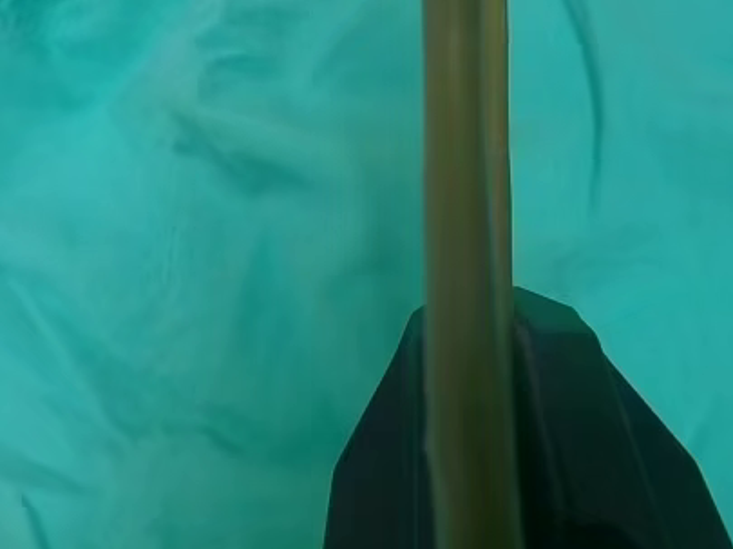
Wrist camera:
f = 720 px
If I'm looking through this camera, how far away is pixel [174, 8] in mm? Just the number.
187
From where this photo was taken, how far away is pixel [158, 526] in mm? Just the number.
131
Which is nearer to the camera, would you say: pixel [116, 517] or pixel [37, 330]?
pixel [116, 517]
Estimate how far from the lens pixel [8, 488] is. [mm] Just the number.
147
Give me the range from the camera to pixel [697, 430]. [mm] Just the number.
116
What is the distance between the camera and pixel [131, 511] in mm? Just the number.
135
